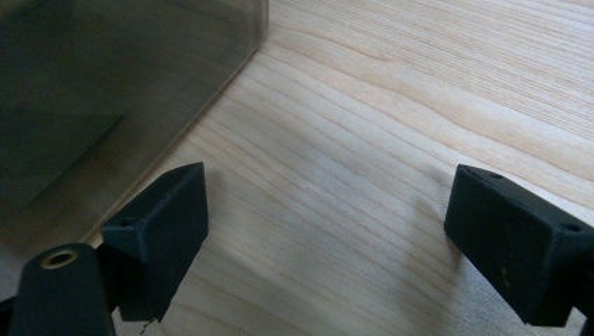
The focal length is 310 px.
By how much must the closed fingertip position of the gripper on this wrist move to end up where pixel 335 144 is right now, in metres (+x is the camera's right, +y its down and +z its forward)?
(0.006, -0.015, 0.003)

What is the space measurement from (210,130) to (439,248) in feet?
0.30

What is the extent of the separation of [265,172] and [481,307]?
79mm

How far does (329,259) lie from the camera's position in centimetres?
9.6

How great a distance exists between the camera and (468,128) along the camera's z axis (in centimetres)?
11.9

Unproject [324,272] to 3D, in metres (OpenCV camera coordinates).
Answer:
(0.009, 0.032, 0.094)

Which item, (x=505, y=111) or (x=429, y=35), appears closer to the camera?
(x=505, y=111)

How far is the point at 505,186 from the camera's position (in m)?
0.07

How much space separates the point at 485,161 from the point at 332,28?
9.0 cm

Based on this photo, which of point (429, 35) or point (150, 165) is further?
point (429, 35)

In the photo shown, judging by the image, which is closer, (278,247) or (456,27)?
(278,247)

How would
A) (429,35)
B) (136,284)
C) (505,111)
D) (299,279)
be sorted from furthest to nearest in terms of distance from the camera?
(429,35) → (505,111) → (299,279) → (136,284)

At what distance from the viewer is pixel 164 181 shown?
0.08 meters

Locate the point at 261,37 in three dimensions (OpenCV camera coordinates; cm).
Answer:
(-1.6, -6.1, 14.2)

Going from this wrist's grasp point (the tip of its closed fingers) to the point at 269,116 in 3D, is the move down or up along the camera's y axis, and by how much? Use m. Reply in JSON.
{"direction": "up", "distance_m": 0.027}

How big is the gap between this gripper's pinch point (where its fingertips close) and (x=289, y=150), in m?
0.02

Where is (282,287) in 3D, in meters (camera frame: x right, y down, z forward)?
(-0.004, 0.036, 0.092)

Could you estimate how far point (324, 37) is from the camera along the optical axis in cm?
14.4

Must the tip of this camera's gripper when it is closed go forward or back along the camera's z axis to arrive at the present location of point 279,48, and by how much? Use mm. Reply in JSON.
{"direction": "forward", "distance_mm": 28}

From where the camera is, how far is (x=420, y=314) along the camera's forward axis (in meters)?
0.09

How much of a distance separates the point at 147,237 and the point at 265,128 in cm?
6.8

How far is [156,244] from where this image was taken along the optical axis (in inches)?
2.52

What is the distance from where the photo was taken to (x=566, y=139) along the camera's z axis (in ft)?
0.38

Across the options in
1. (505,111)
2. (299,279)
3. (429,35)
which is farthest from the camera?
(429,35)

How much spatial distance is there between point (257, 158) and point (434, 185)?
0.212 feet

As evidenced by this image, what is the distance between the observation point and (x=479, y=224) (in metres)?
0.08
